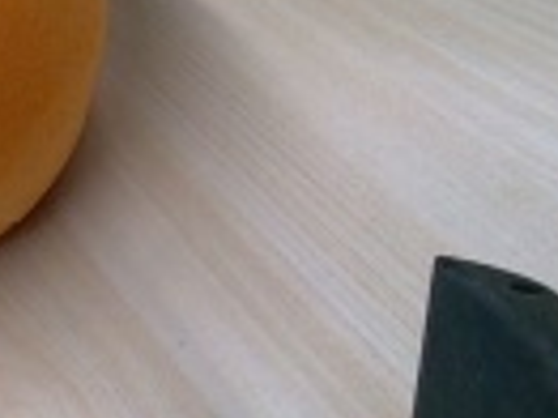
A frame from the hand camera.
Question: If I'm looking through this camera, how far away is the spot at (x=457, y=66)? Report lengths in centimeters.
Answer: ~22.4 centimeters

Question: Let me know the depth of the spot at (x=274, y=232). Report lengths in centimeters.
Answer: ~20.7 centimeters

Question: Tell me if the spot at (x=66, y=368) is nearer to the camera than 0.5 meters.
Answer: yes

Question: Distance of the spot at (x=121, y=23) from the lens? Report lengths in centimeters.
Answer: ~25.6 centimeters

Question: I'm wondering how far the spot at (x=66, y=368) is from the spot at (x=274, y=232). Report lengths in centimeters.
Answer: ~5.4 centimeters

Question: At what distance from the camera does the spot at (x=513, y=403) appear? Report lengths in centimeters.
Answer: ~8.9 centimeters

